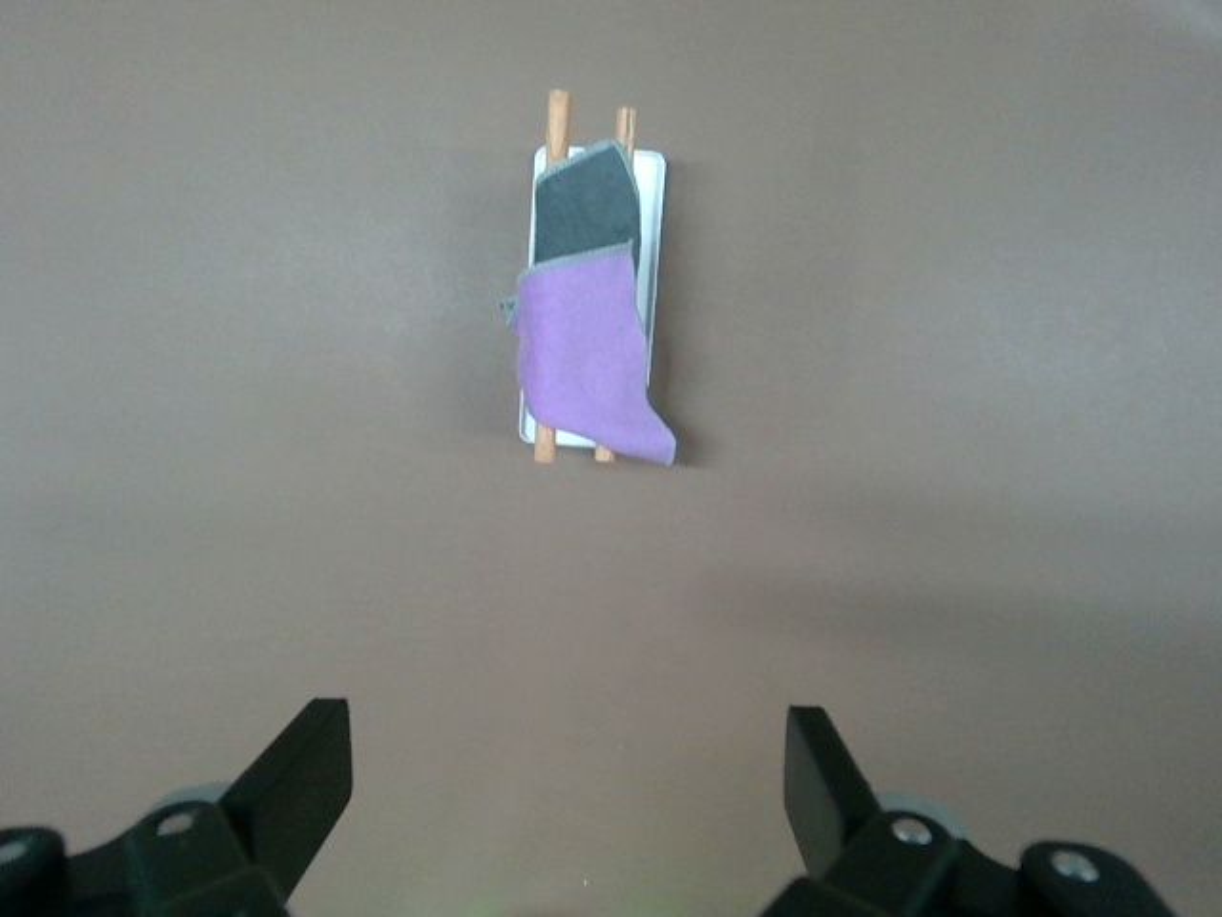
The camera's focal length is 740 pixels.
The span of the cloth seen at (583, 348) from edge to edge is 0.093m.
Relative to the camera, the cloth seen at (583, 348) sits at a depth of 0.497m.
